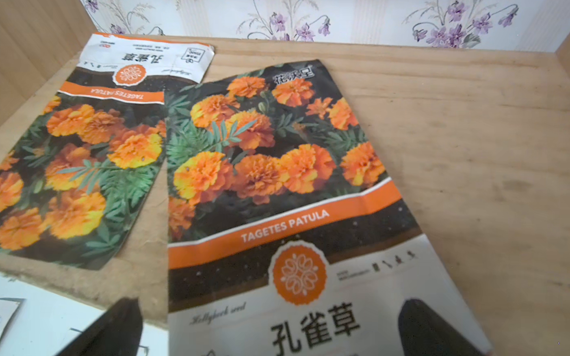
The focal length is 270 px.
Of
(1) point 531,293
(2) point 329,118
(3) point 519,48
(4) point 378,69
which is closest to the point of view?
(1) point 531,293

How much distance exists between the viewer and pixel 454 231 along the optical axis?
5.02 inches

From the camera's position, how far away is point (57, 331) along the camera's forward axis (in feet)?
1.017

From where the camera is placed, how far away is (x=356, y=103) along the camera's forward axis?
173mm

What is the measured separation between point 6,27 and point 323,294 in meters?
0.266

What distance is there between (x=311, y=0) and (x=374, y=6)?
0.261 feet

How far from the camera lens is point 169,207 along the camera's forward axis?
5.31 inches

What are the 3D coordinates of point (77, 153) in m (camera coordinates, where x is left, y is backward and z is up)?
(0.125, -0.153, 0.014)

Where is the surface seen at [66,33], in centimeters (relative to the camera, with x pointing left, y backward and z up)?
(19.1, -21.6, 11.7)

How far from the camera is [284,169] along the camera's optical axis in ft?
0.479

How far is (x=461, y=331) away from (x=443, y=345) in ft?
0.119

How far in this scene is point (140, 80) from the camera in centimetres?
19.1

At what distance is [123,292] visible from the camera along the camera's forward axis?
0.392 feet

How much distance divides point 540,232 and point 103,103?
24.8 centimetres

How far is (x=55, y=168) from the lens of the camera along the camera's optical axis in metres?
0.148

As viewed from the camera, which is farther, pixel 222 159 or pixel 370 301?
pixel 222 159

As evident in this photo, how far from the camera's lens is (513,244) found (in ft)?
0.404

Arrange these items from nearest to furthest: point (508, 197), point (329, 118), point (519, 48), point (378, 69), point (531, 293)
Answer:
point (531, 293), point (508, 197), point (329, 118), point (378, 69), point (519, 48)

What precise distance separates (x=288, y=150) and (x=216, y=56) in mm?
113

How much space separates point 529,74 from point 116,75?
279 mm

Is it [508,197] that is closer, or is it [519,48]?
[508,197]

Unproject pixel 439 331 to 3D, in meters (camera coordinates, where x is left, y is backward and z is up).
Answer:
(-0.043, -0.083, -0.039)
